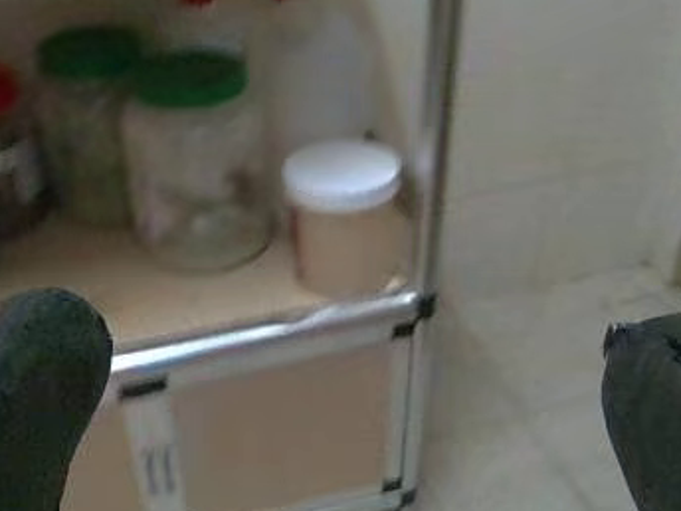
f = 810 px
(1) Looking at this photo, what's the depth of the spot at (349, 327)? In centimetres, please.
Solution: 77.7
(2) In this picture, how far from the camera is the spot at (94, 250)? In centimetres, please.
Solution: 83.9
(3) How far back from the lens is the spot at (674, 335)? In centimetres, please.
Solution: 8.8
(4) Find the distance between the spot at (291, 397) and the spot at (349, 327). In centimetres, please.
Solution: 9.3
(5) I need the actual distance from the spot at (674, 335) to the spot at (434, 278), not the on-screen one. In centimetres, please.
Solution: 70.9
